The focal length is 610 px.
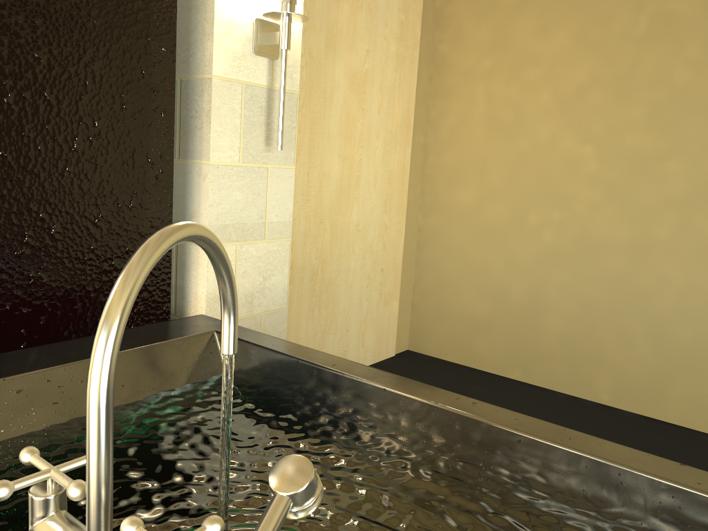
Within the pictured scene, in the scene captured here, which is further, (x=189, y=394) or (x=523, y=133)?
(x=523, y=133)

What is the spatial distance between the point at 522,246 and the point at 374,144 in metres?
1.09

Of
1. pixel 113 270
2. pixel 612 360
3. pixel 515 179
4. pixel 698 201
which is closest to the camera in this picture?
pixel 113 270

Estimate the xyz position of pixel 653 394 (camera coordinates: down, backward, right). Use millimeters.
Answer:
(752, -3333, 1629)

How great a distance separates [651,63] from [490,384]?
199 centimetres

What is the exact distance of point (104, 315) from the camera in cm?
47

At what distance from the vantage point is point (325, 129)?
323cm

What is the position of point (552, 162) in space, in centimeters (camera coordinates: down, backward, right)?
(-54, -356, 115)

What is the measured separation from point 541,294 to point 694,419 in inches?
40.0

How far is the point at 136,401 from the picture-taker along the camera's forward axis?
1561mm

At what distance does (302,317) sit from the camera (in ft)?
10.9

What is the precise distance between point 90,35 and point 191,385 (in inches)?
42.9

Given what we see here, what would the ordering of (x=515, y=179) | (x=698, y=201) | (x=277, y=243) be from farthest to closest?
(x=515, y=179)
(x=698, y=201)
(x=277, y=243)

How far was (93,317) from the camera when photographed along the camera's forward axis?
1994 mm

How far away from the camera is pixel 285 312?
2704 millimetres

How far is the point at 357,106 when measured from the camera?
135 inches

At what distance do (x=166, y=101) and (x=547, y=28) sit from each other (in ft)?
7.83

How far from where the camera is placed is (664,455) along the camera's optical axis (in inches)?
114

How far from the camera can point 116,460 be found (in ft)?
4.14

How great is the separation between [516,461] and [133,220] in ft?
4.73

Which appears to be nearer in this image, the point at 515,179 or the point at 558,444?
the point at 558,444

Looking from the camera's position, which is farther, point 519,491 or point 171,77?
point 171,77

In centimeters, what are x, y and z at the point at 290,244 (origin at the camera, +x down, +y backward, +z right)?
(-5, -267, -28)
